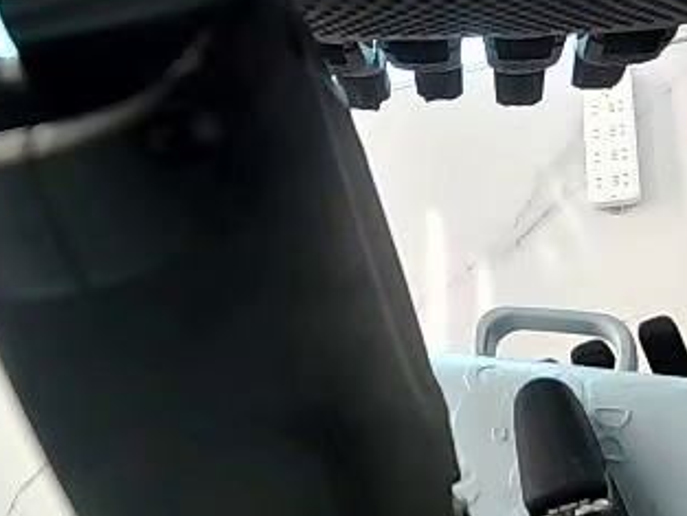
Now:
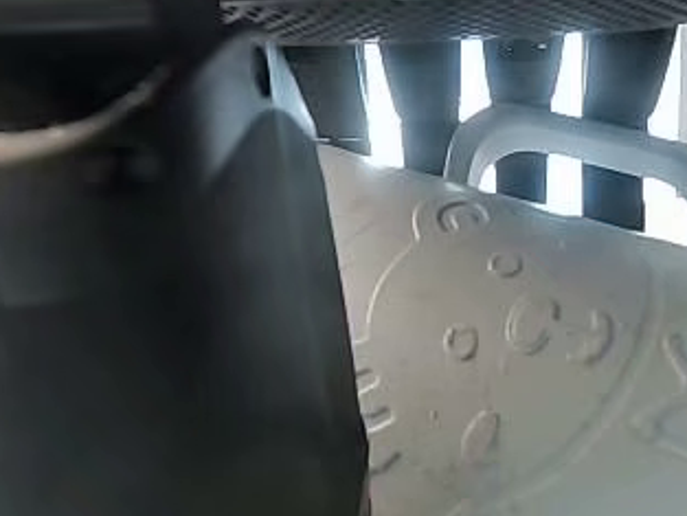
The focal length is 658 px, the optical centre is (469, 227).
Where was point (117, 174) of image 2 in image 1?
on the gripper
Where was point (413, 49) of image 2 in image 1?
on the gripper
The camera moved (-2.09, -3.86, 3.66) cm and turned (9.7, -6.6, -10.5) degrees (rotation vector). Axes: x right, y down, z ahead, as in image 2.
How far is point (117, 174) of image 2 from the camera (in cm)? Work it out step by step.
In image 1: it moves with the camera, so can't triangulate
Depth by eye: about 4.7 cm
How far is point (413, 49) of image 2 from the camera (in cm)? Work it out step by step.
In image 1: it moves with the camera, so can't triangulate
Depth by eye: about 10.9 cm
